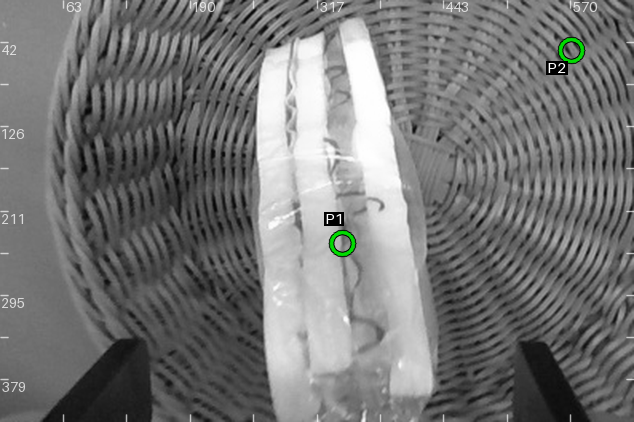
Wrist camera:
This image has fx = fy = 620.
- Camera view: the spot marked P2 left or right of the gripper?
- right
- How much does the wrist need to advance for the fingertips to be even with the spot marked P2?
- 0.121 m
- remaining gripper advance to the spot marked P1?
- 0.040 m
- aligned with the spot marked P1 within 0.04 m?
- yep
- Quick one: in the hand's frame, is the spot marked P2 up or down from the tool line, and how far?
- 0.079 m up
